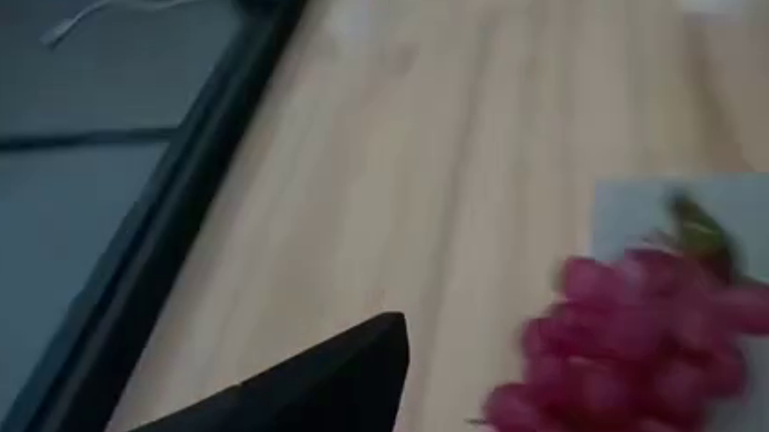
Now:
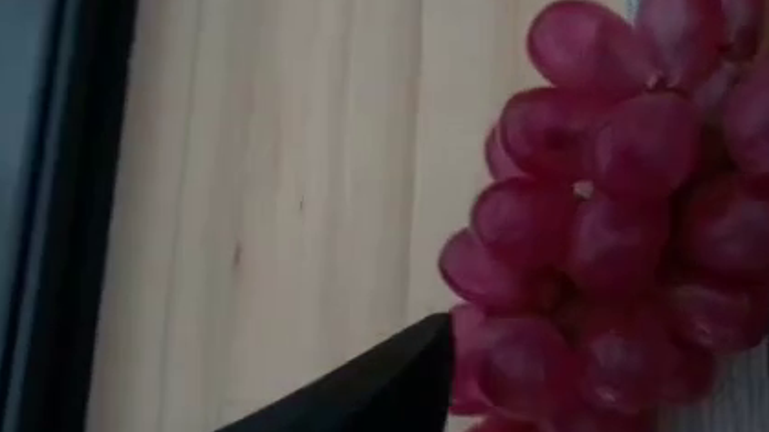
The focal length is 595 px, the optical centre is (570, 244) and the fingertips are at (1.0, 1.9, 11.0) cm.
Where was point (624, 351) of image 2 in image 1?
out of view
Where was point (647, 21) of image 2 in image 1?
[624, 273]
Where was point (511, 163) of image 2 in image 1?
[545, 343]
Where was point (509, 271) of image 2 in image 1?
[535, 410]
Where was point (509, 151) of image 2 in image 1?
[544, 336]
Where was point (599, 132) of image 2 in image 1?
[602, 327]
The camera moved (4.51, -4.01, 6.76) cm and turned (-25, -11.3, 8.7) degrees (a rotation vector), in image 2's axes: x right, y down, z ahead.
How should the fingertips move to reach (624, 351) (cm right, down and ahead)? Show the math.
Same point in image 1: out of view, so can't triangulate
Depth by eye: about 9.8 cm
Right of the camera = (x - centre x) * depth / focal length = (624 - 570) * 9.8 / 595 = 0.9 cm
Down from the camera = (y - centre y) * depth / focal length = (351 - 244) * 9.8 / 595 = 1.8 cm
Offset = (right, down, depth) - fingertips = (0.9, 1.8, 9.8) - (1.0, 1.9, 11.0) = (-0.1, -0.1, -1.2) cm
Between the fingers? yes
